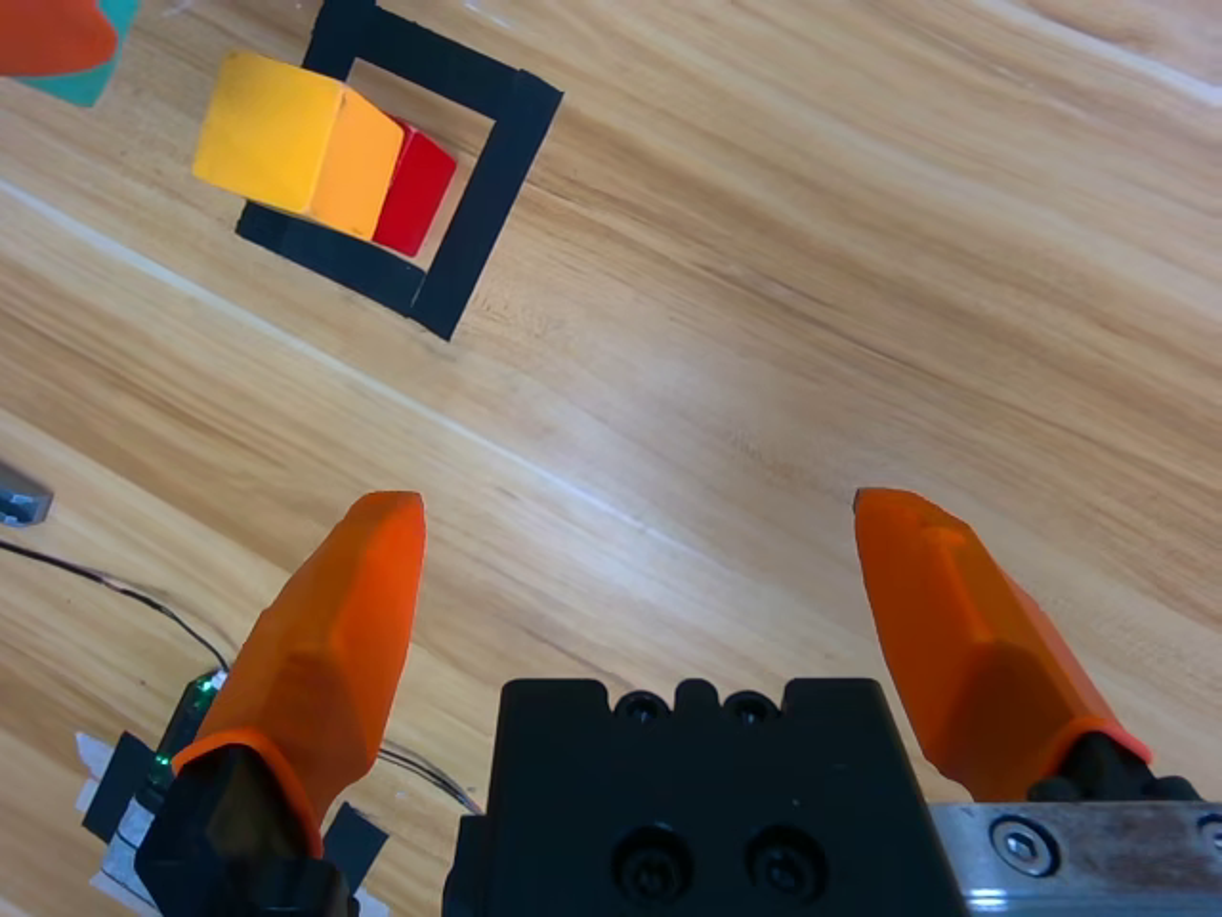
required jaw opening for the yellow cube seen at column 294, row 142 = 37 millimeters
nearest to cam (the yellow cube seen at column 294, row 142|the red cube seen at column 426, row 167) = the yellow cube
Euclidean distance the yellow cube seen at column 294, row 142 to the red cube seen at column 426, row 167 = 63 millimeters
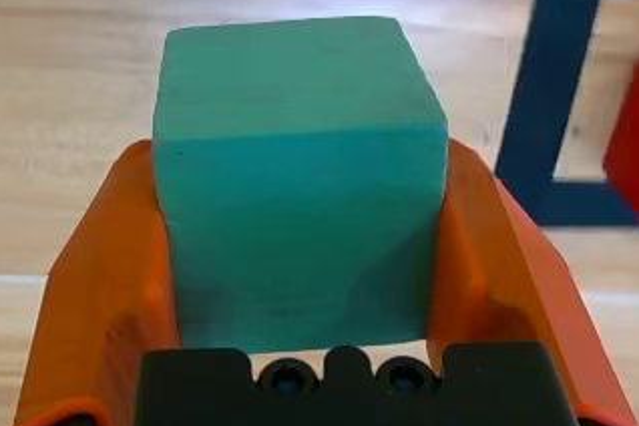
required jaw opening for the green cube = 40 millimeters
